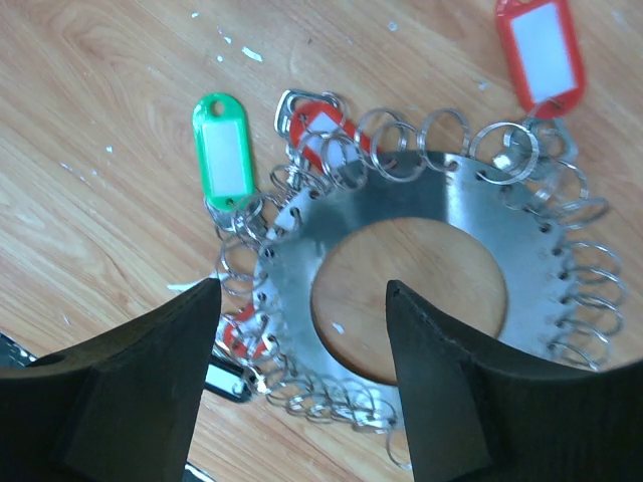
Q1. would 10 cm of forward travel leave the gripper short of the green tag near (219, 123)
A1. no

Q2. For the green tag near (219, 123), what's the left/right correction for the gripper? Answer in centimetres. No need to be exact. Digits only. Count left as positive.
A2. 3

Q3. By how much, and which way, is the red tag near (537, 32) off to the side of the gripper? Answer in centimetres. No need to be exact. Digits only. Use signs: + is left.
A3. -8

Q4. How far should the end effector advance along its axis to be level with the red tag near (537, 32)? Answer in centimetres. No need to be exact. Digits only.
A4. 6

